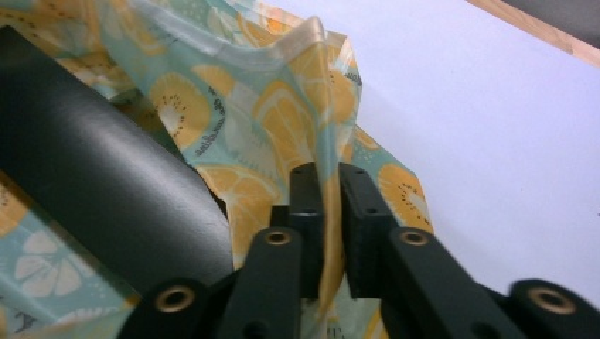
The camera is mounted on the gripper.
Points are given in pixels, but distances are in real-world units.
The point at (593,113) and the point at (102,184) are 360 millimetres apart.
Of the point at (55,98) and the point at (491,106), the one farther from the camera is the point at (491,106).
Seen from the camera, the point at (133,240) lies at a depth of 111 millimetres.
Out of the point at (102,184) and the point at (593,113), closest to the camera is the point at (102,184).
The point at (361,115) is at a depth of 223 millimetres.
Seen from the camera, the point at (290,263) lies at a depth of 63 millimetres.
